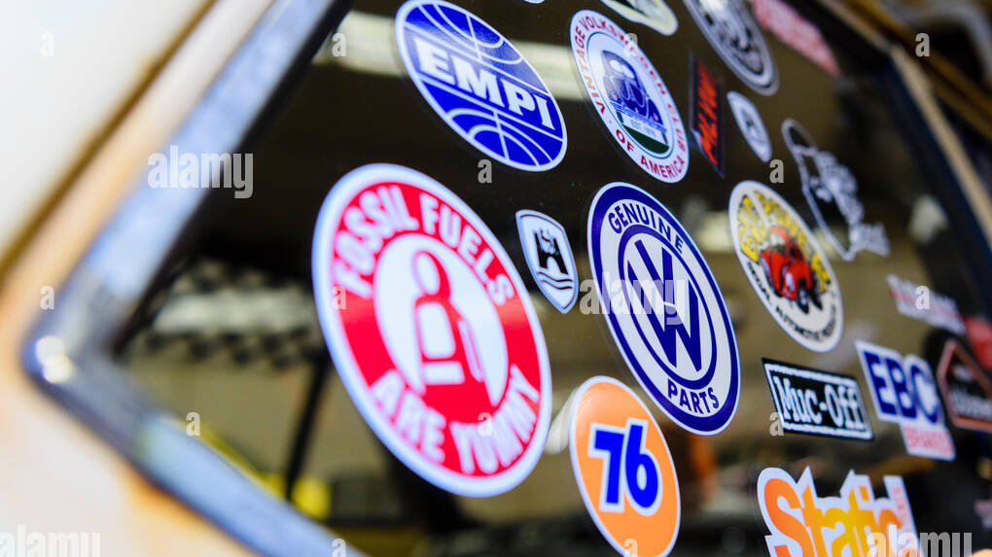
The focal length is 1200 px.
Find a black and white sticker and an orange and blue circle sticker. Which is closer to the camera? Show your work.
Black and white sticker: pixel (817, 401), depth ≈ 55.5 cm
Orange and blue circle sticker: pixel (624, 470), depth ≈ 45.2 cm
Depths: 45.2 < 55.5
Answer: orange and blue circle sticker
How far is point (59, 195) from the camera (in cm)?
33.0
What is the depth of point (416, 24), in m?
0.45
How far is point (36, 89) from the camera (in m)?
0.34
